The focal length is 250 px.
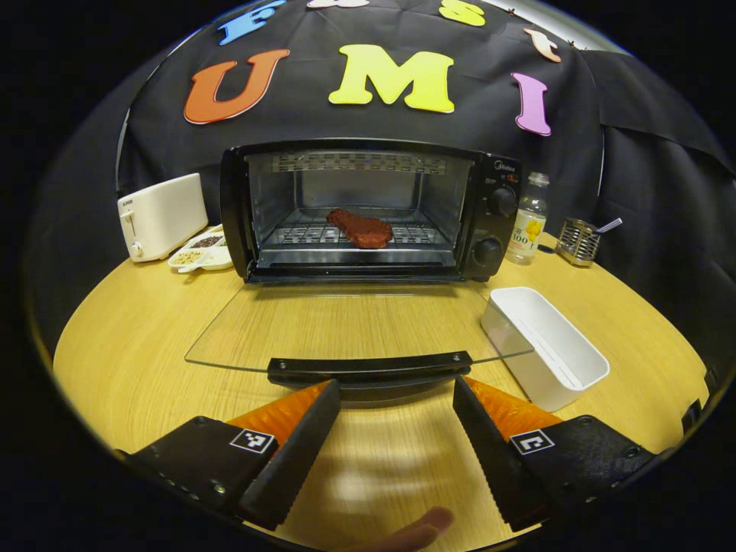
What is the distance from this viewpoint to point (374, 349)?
0.734 ft

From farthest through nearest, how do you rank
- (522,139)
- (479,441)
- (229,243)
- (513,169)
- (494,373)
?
(522,139), (229,243), (513,169), (494,373), (479,441)

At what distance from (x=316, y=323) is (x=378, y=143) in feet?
0.726

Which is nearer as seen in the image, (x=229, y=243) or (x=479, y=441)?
(x=479, y=441)

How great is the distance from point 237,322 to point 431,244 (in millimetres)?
268

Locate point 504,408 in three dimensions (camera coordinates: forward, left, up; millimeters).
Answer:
(89, -64, -74)

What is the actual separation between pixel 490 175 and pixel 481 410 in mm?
253

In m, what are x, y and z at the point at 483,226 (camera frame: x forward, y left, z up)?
(0.257, -0.133, 0.067)

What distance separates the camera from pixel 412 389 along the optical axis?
0.501 feet

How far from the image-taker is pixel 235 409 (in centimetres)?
15.2

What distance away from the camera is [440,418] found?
153 millimetres

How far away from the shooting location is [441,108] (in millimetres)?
494

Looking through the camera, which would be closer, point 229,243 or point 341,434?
point 341,434

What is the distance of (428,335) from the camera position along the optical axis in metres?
0.239

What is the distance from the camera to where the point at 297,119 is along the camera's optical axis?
1.602ft

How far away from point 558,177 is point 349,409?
0.948 meters

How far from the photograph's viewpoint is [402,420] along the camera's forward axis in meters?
0.154
